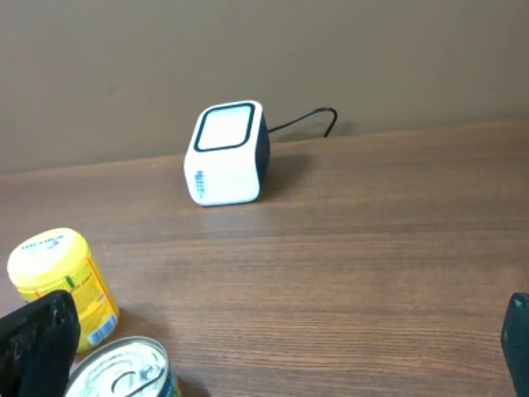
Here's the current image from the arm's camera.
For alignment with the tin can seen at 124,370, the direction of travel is left.
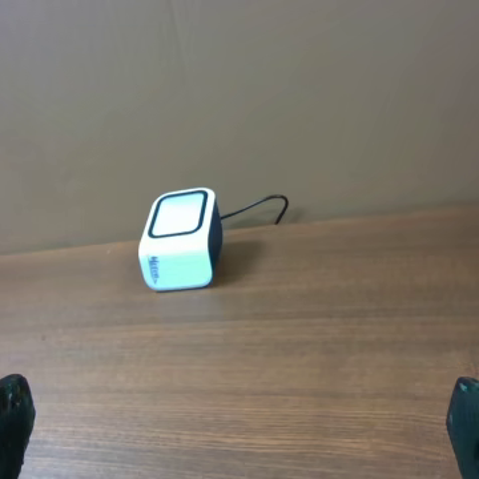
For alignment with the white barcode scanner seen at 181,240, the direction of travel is left.
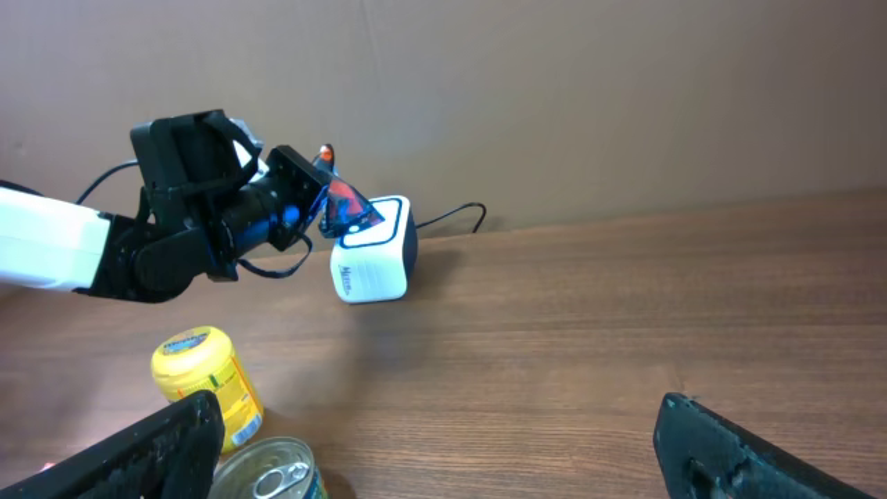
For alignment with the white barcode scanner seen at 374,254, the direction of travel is left.
